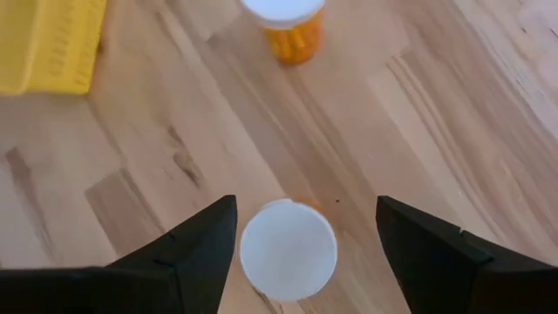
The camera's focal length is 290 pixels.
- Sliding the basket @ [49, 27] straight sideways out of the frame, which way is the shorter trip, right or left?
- Left.
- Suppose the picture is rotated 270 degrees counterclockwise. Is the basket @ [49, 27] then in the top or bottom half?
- Top.
